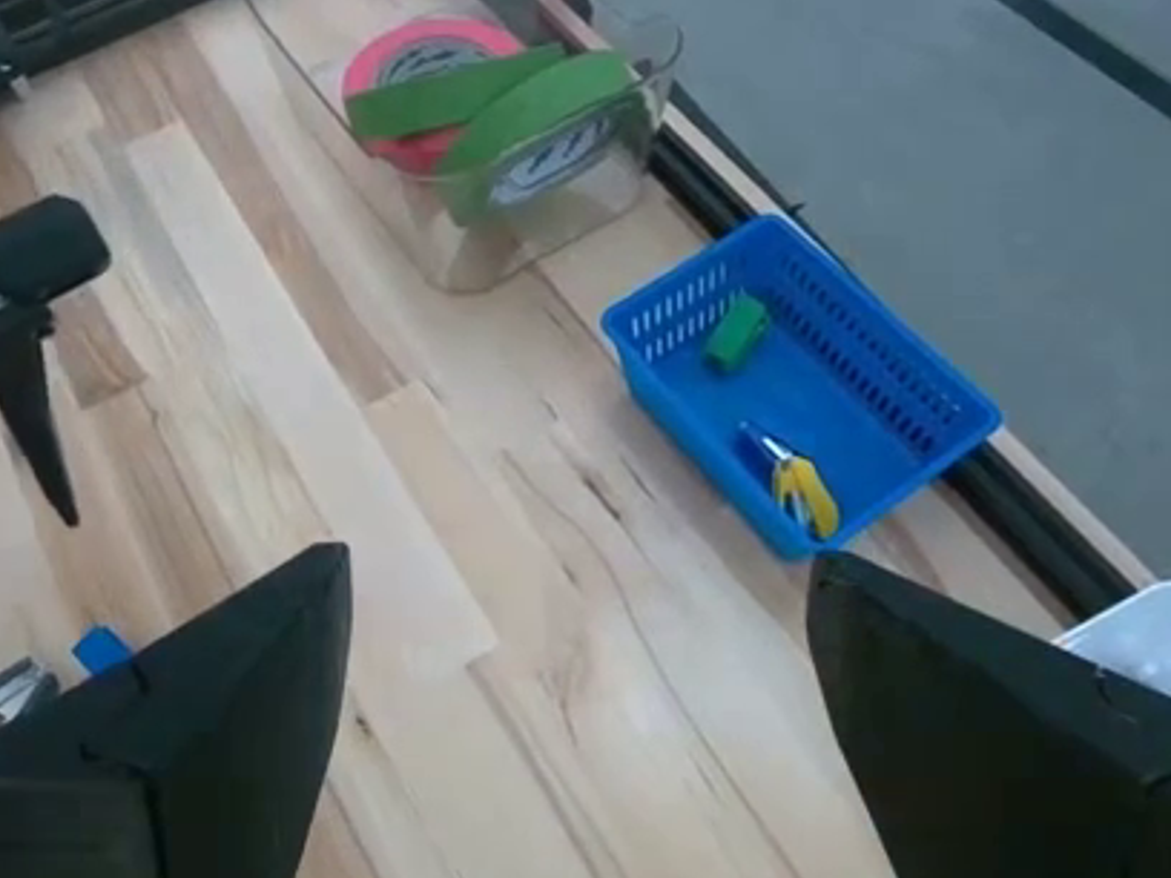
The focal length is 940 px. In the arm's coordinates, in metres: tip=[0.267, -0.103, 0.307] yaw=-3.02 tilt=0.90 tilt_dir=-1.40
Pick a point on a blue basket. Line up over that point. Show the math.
Blue basket: pixel (848, 388)
Where the gripper would land: (571, 870)
Gap right in the picture ≈ 0.151 m
Gap up in the picture ≈ 0.221 m
Picture right, in the arm's axes = (cos(yaw), sin(yaw)) = (cos(-3.02), sin(-3.02)) = (-0.993, -0.121)
Picture up, in the arm's axes = (-sin(yaw), cos(yaw)) = (0.121, -0.993)
Move = gap right × picture right + gap up × picture up = 0.151 × (-0.993, -0.121) + 0.221 × (0.121, -0.993) = (-0.123, -0.238) m
Goal = tip + move = (0.267, -0.103) + (-0.123, -0.238) = (0.144, -0.341) m
Distance to move = √((-0.123)² + (-0.238)²) = 0.268 m
Lined up before moving (within 0.02 m)? 0.268 ≥ 0.02, so no
